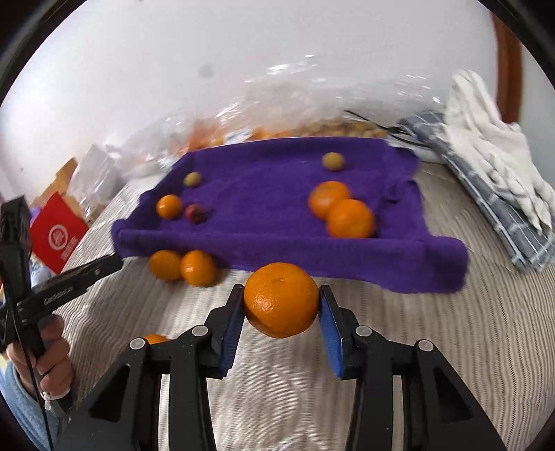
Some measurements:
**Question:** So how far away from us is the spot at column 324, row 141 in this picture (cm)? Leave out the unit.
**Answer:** 28.9

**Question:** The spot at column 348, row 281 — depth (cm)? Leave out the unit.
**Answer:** 16.7

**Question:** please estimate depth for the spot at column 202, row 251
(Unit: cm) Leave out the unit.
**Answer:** 18.5

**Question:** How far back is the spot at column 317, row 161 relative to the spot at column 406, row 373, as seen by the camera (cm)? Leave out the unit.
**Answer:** 23.7

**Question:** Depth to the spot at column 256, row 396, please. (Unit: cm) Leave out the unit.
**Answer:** 11.5

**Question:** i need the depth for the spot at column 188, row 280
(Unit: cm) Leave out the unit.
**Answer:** 17.8

